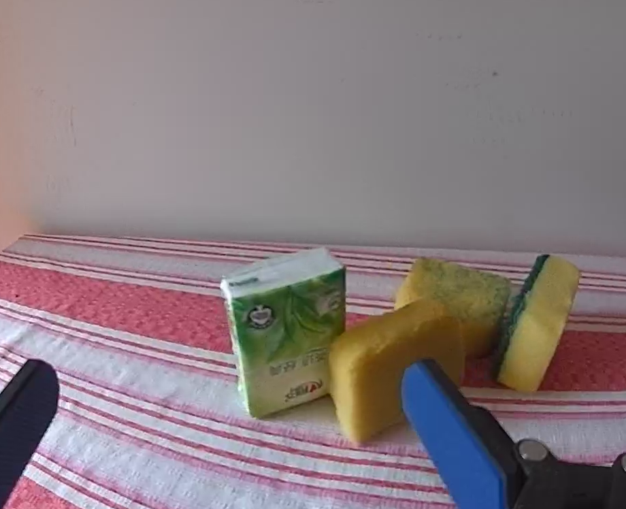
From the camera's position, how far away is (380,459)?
0.187m

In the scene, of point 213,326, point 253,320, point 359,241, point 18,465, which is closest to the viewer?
point 18,465

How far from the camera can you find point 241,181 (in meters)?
0.345

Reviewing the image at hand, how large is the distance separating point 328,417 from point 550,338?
12.2cm

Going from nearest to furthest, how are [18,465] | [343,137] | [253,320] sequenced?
1. [18,465]
2. [253,320]
3. [343,137]

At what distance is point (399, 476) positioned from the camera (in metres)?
0.177

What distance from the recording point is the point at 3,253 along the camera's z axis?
365 mm

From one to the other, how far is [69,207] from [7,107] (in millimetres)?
137

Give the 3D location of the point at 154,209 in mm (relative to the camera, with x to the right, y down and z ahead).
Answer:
(-150, -42, 373)

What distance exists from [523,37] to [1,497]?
36.0 centimetres

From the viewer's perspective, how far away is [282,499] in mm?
168

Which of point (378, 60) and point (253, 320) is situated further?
point (378, 60)

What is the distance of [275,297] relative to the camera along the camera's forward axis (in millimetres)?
180

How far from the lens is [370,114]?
0.983ft

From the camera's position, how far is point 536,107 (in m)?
0.272

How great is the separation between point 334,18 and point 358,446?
27.4cm

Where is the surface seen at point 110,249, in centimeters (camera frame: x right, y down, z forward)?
(-19.3, -0.4, 36.6)

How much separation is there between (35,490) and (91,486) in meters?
0.034

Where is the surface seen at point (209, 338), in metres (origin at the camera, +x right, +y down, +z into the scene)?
(-0.067, 0.056, 0.265)

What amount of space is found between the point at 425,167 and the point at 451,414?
0.254m

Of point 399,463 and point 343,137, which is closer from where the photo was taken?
point 399,463

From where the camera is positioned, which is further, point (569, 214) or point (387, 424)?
point (569, 214)

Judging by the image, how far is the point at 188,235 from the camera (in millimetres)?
381
